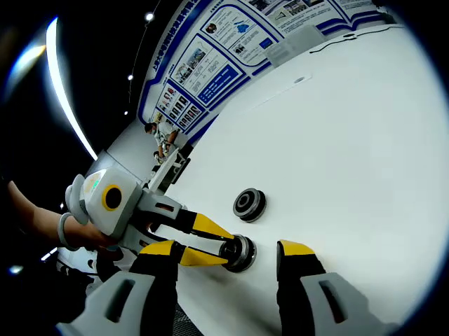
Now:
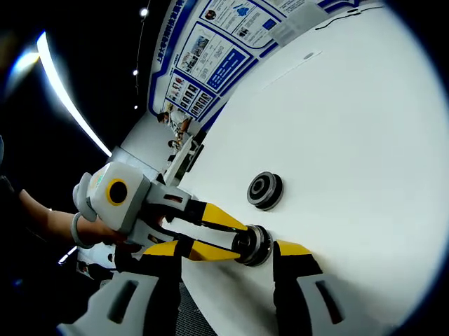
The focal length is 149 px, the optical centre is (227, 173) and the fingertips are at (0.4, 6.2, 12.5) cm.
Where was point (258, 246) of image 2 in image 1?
[243, 253]
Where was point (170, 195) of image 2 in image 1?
[161, 204]
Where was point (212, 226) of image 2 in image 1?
[201, 234]
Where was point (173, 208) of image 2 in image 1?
[164, 216]
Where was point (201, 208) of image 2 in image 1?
[192, 217]
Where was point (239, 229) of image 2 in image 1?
[227, 237]
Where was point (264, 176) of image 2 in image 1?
[249, 192]
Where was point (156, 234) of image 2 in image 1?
[147, 240]
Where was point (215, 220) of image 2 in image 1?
[204, 229]
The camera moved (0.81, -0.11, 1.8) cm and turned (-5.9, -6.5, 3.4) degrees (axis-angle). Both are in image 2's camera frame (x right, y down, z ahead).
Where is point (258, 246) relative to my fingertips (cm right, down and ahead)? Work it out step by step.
In image 1: (243, 253)
Lens distortion: too large to triangulate
Depth: about 11.8 cm
Right of the camera: about 2.8 cm
Down from the camera: about 6.5 cm
From the fingertips = (right, down, depth) - fingertips = (2.8, 6.5, 11.8) - (0.4, 6.2, 12.5) = (2.4, 0.3, -0.7) cm
Between the fingers? maybe
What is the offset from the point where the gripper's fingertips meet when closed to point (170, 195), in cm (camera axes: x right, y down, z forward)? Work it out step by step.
In image 1: (161, 204)
Lens distortion: too large to triangulate
Depth: about 16.2 cm
Right of the camera: about -6.6 cm
Down from the camera: about 2.6 cm
From the fingertips = (right, down, depth) - fingertips = (-6.6, 2.6, 16.2) - (0.4, 6.2, 12.5) = (-7.0, -3.6, 3.7) cm
Between the fingers? no
